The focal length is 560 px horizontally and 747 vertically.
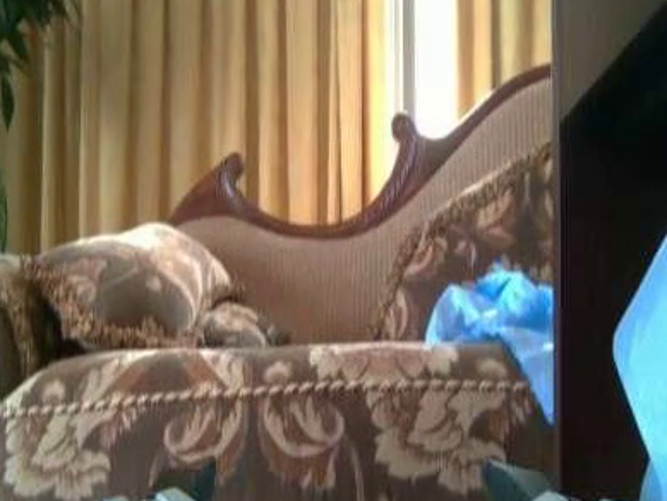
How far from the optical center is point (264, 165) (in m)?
2.603

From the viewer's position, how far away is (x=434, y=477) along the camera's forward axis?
31.38 inches

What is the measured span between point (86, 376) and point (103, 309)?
14.4 cm

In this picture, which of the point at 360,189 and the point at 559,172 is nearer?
the point at 559,172

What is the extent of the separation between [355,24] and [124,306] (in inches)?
69.03

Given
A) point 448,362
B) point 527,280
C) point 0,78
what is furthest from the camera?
point 0,78

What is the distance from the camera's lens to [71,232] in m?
2.735

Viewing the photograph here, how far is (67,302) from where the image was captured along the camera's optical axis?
1.035m

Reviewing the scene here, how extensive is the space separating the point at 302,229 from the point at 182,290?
694 mm

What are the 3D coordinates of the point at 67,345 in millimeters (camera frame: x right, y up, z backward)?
(-522, -140, -1068)

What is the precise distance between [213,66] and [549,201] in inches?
66.86

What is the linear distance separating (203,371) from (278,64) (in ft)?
6.106

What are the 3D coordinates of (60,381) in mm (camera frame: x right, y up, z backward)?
(-462, -166, -918)

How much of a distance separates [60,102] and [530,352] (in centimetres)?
259.6

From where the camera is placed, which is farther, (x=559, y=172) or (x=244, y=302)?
(x=244, y=302)

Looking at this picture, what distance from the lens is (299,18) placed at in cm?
257.7

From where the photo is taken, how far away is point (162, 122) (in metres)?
2.669

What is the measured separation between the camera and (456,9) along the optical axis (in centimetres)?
246.3

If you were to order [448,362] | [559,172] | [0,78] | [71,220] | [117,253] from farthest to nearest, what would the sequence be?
[71,220] > [0,78] > [117,253] > [448,362] > [559,172]

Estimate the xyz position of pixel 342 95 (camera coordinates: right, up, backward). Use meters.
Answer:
(0.035, 0.518, -2.532)

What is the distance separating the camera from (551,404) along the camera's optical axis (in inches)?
31.32

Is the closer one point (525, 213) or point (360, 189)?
point (525, 213)

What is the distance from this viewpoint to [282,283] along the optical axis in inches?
69.63
